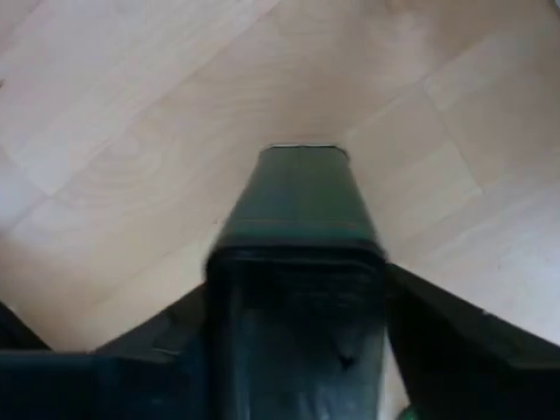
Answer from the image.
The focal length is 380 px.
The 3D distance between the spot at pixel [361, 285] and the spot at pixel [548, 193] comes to 10.0 centimeters.
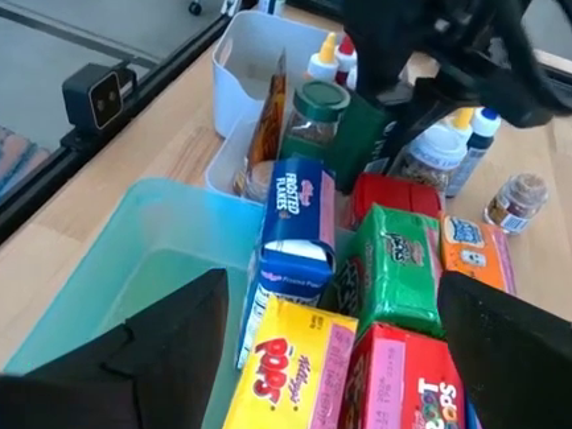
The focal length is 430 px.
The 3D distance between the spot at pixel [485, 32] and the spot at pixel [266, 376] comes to 22.9 centimeters.
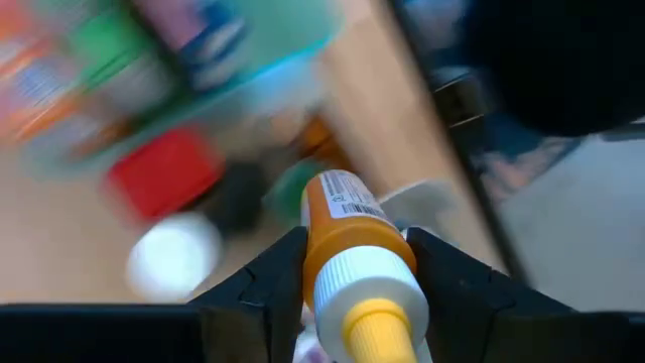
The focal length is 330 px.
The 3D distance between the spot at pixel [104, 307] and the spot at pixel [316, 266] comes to 5.6 centimeters.
